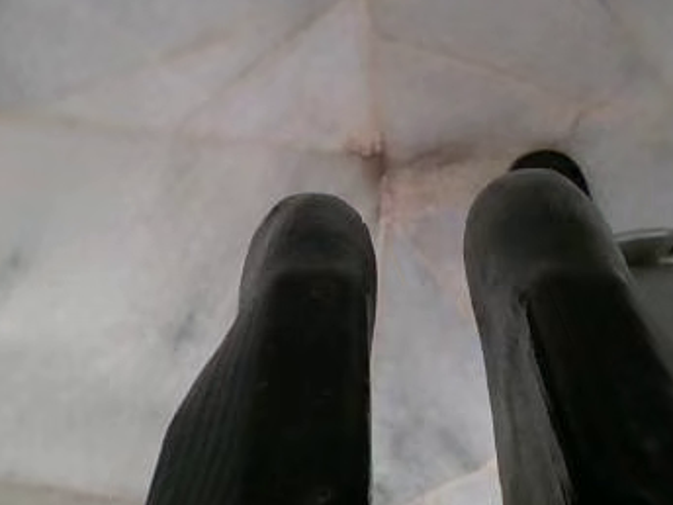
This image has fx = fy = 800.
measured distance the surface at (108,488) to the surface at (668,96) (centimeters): 56.5
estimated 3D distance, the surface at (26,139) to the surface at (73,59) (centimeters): 7.9
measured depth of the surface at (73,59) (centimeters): 65.9
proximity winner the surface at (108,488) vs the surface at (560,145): surface at (560,145)
